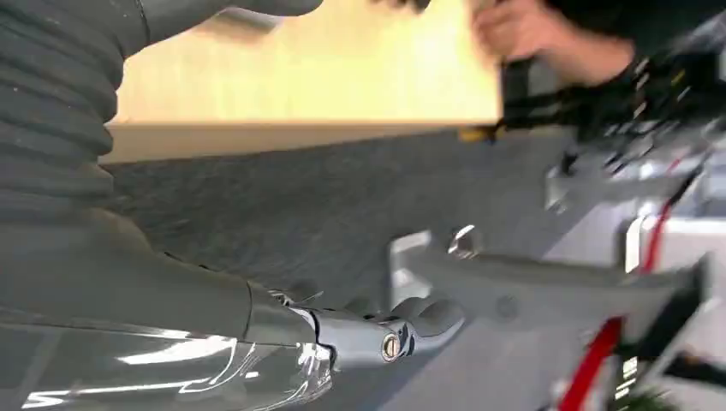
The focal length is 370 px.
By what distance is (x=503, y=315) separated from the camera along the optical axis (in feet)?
3.862

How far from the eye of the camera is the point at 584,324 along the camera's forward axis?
3.427 ft

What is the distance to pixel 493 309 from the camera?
3.923ft

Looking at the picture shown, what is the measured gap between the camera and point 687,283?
92.3 centimetres

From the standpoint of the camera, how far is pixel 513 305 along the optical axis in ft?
3.792

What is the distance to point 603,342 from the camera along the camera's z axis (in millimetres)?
910
